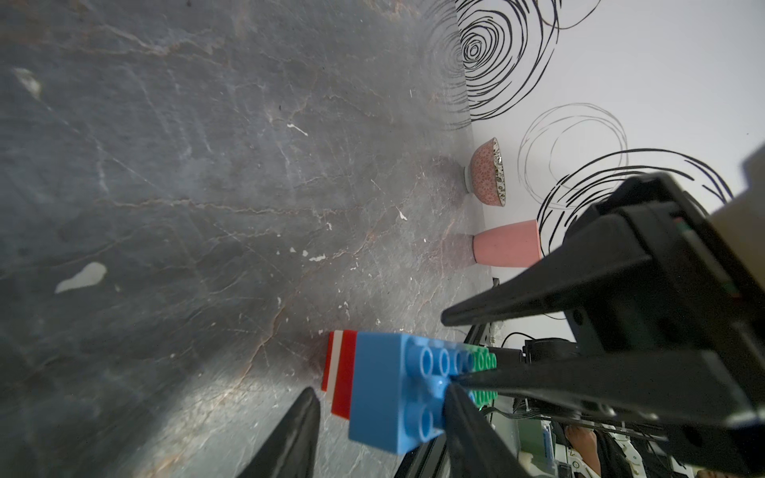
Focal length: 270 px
Check whether the blue brick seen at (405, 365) sits less than 4 cm away from the jaw tips.
A: Yes
B: No
Answer: A
